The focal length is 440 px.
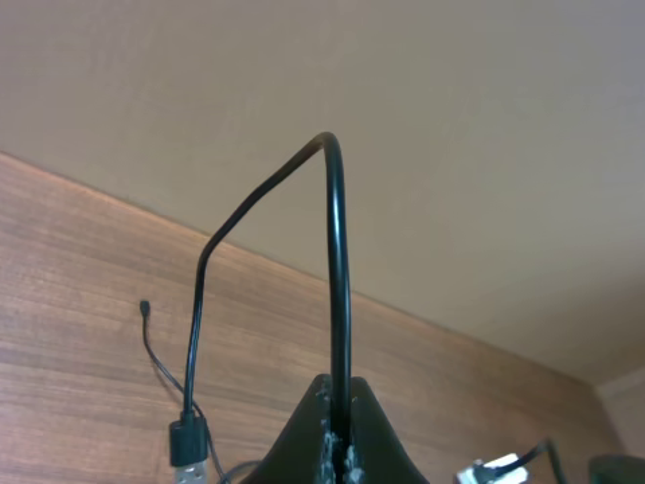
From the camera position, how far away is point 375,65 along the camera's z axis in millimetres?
459

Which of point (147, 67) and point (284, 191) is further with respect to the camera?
point (284, 191)

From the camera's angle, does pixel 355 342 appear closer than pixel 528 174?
No

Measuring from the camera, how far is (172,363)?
485 millimetres

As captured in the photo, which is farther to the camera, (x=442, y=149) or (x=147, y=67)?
(x=442, y=149)

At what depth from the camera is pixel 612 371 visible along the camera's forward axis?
94.9 centimetres

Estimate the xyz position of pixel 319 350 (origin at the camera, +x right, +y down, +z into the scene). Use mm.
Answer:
(-4, 151, 610)

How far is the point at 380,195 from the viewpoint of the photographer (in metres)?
0.587

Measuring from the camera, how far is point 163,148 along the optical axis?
0.535 metres

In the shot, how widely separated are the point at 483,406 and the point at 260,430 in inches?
16.55

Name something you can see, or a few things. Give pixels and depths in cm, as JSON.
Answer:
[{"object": "wood table", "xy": [23, 270], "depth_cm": 46.4}]

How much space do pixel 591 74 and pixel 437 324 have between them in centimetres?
48.6

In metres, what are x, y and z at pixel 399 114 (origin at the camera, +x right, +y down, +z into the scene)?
(0.090, -0.147, 0.500)

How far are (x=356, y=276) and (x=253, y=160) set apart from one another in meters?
0.265

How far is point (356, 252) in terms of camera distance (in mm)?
666

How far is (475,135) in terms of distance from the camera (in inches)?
20.39

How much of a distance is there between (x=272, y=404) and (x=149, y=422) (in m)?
0.139

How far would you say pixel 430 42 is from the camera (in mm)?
441
